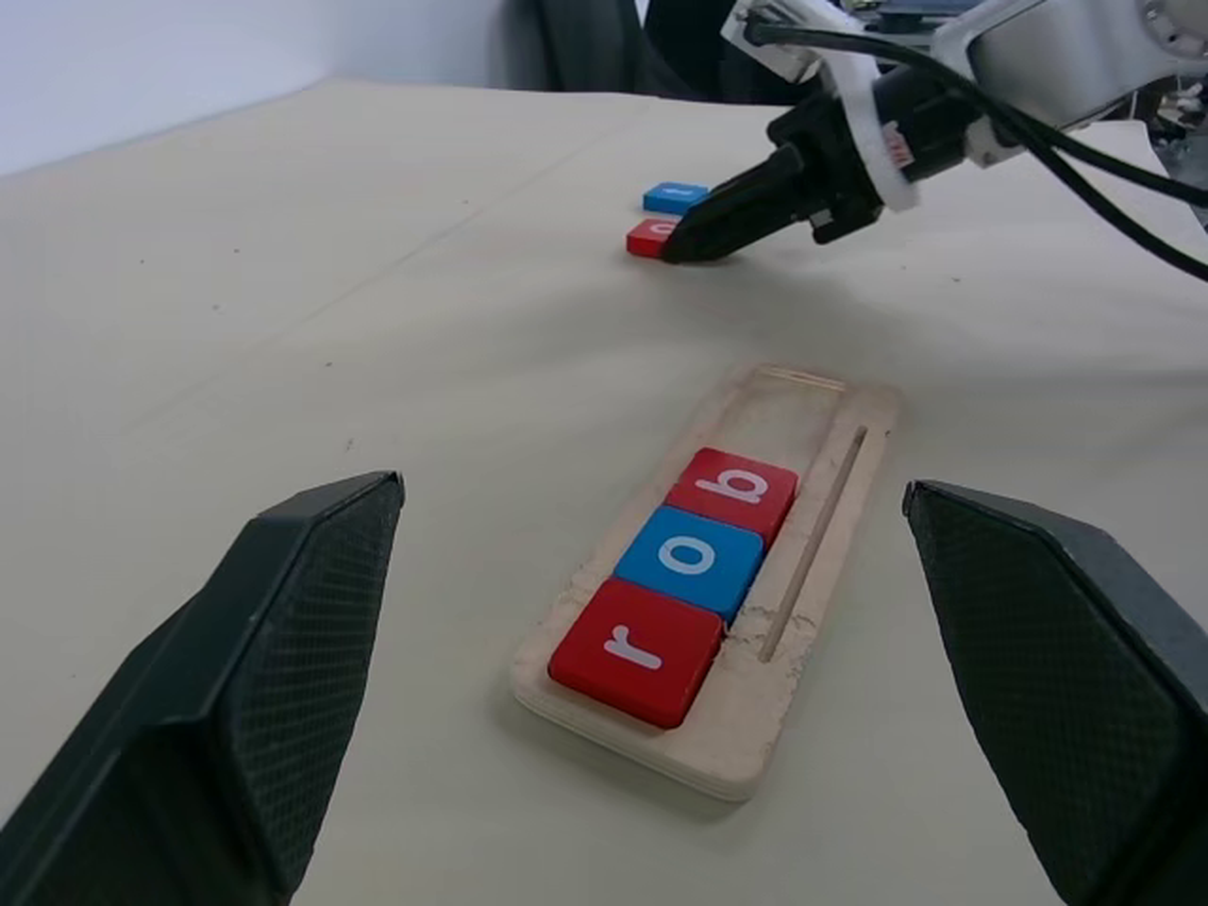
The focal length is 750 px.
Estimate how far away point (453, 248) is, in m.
0.412
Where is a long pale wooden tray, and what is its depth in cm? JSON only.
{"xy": [823, 429], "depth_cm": 24.7}
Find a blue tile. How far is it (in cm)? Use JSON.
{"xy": [689, 557], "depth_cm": 18.6}
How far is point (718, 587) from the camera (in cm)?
17.7
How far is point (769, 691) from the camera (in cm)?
16.0
